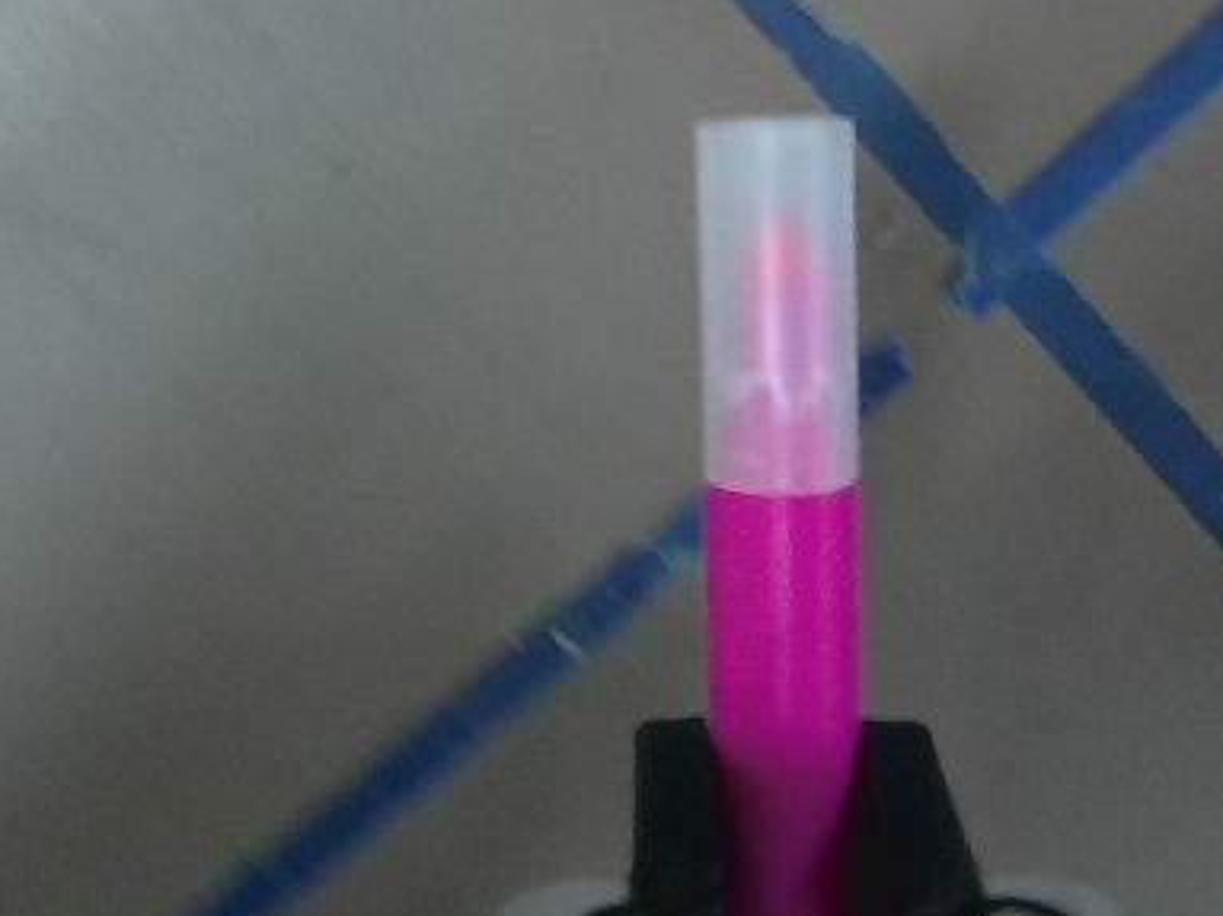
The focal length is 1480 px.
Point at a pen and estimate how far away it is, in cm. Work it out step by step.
Position in the image: (774, 177)
Opposite edges: (708, 580), (858, 578)
Size in the image = √((858 - 708)² + (580 - 578)²) = 150 px
True size ≈ 1.5 cm
Depth = focal length × true size / size in the image = 1480 × 1.5 / 150 = 14.8 cm
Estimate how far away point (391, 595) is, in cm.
23.0
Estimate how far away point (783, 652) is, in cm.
14.4
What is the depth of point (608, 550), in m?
0.231
